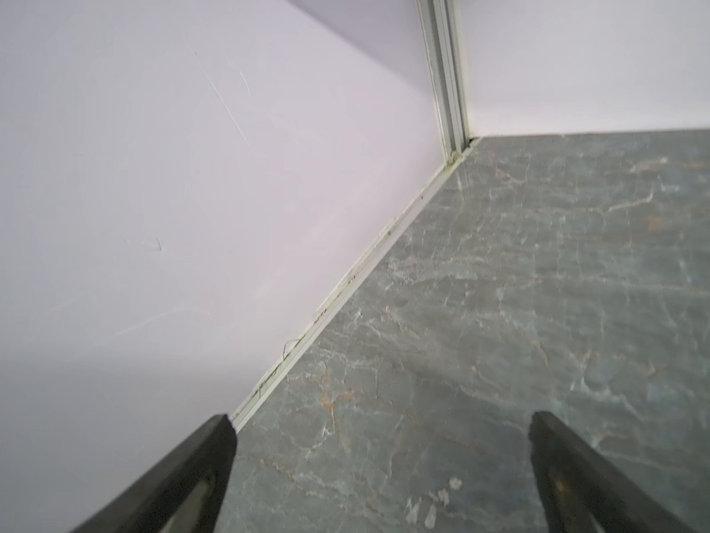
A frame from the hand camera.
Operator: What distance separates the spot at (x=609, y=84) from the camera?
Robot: 13.2 inches
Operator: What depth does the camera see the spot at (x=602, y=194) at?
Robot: 11.1 inches
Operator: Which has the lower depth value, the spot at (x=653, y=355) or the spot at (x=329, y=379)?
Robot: the spot at (x=653, y=355)
